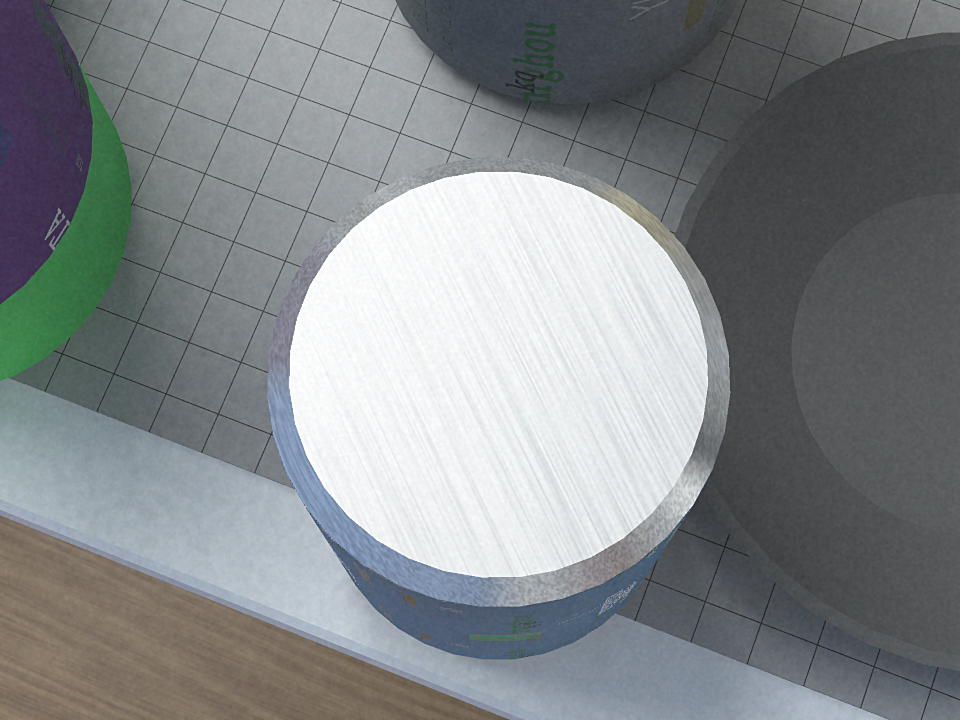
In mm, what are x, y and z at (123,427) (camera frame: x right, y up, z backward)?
(-79, -15, -384)

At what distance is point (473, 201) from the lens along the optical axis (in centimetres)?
27.9

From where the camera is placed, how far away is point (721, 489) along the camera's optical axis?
0.356 meters

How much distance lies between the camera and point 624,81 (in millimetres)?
387

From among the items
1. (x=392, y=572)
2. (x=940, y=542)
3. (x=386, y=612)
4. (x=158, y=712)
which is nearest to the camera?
(x=392, y=572)

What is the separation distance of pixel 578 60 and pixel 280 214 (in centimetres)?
7.7

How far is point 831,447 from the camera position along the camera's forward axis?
0.376 metres

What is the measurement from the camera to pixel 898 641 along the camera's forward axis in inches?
13.69

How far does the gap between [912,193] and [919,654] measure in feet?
0.349

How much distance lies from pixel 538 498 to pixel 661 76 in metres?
0.156

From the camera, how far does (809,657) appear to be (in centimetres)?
36.9

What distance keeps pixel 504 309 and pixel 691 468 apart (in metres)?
0.039

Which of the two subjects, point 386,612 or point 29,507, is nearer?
point 386,612

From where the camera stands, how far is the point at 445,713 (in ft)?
3.894

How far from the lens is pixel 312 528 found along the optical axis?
1.241ft

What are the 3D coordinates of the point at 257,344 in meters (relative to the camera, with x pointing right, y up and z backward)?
(-0.050, 0.003, -0.387)

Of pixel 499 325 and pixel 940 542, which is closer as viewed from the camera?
pixel 499 325
